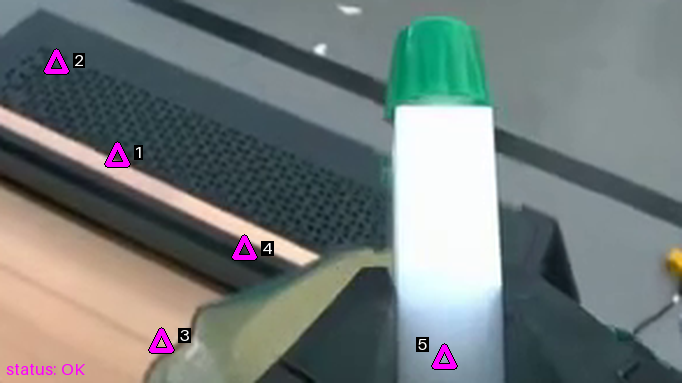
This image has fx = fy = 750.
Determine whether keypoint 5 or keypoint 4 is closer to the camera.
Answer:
Keypoint 5.
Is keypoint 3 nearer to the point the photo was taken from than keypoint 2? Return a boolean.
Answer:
True
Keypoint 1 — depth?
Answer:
Approximately 605mm.
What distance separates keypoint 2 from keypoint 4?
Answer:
Approximately 411mm.
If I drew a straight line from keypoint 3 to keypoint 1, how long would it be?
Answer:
Approximately 312mm.
